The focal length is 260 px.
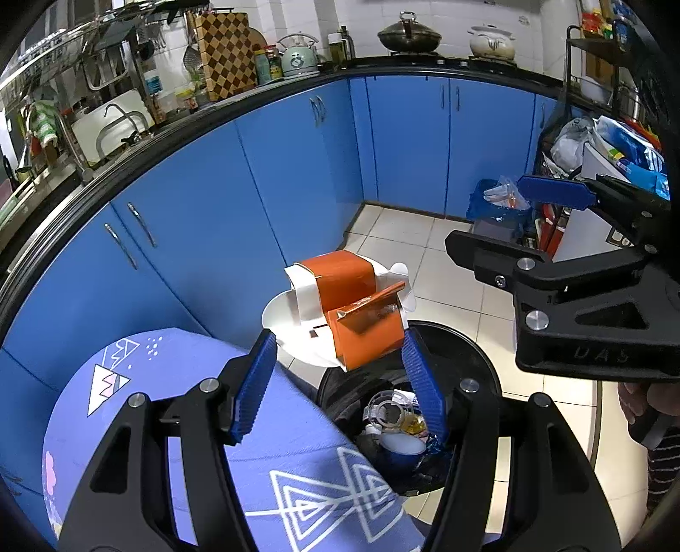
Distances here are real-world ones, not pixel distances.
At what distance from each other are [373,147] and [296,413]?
1.25 metres

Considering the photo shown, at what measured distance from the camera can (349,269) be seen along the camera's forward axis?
120 millimetres

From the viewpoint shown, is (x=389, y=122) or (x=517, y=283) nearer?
(x=517, y=283)

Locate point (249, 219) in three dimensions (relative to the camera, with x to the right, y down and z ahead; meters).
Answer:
(-0.255, -0.152, 0.705)

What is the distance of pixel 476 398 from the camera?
2.57 inches

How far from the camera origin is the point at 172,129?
0.44 meters

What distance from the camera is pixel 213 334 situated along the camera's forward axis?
0.66 metres

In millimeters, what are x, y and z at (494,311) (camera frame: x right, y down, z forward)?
(603, 152, 885)

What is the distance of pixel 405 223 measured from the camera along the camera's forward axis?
1.33 meters

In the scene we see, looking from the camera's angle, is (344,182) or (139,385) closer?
(139,385)

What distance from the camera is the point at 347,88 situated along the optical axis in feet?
3.19

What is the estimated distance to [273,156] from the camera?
28.09 inches

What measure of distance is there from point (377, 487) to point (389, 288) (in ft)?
0.54

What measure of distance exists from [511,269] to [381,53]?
174.4 cm

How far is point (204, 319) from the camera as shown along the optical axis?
24.56 inches

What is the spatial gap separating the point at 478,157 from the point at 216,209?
1063 mm

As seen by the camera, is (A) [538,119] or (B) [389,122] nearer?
(A) [538,119]
